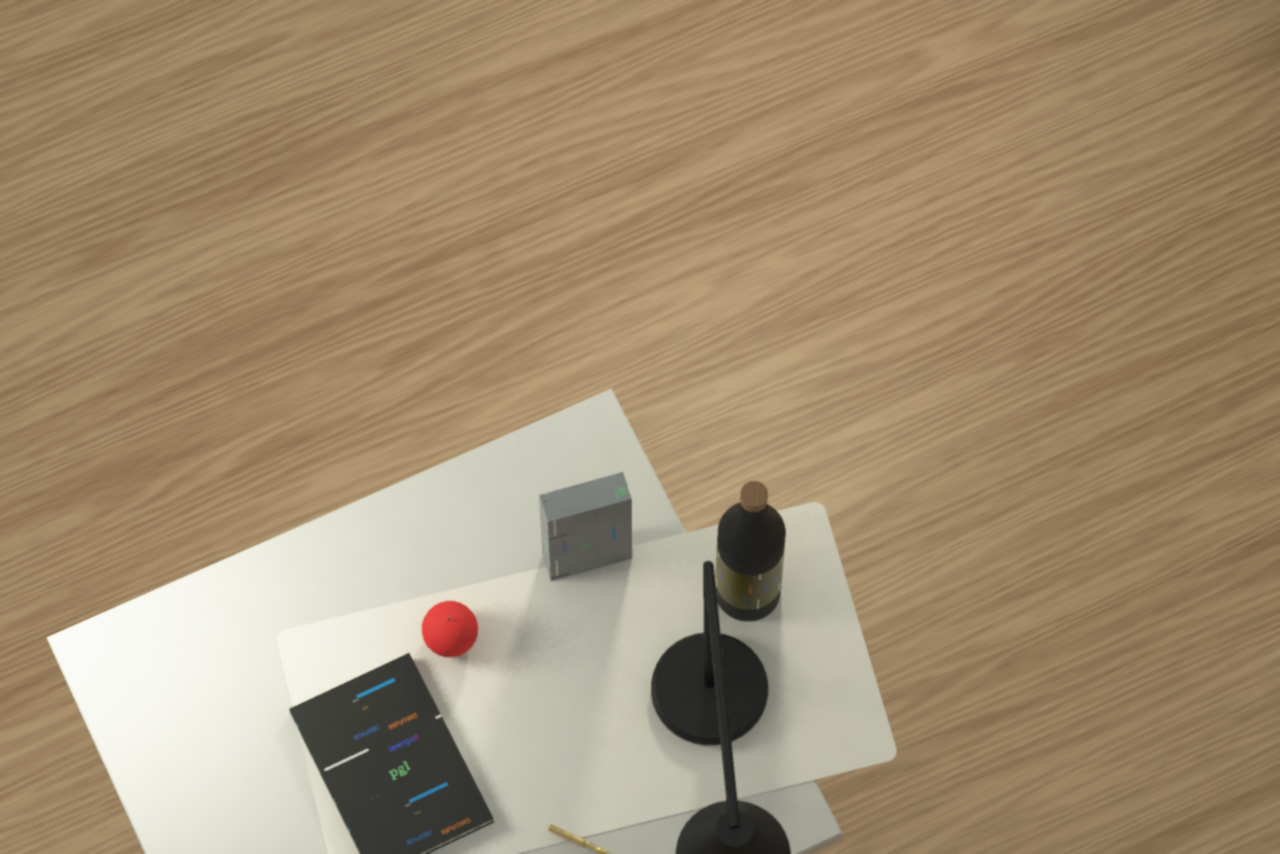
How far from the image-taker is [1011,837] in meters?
5.65

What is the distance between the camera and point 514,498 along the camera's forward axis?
4991mm

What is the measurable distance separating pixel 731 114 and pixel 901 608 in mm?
772

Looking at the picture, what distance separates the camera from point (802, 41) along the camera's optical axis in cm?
609.9

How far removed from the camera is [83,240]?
598.0 centimetres

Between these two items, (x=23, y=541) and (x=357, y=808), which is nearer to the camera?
(x=357, y=808)

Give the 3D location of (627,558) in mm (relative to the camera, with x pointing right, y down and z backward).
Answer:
(-14, 151, -4955)

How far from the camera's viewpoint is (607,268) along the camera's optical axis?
596.3 cm

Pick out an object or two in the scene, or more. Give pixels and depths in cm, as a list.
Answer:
- bottle (750, 556): 475.1 cm

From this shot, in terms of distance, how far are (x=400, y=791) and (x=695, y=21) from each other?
1648 millimetres

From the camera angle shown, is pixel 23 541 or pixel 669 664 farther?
pixel 23 541

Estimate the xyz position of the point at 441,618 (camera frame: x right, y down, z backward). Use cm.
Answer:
(-22.5, 21.7, -487.0)

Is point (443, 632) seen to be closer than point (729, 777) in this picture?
No

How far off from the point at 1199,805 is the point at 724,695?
49.79 inches

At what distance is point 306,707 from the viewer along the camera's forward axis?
4.88 m

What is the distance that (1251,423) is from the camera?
5.87 meters

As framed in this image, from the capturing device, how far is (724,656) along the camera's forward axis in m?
4.90

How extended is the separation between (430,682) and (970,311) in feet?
4.35
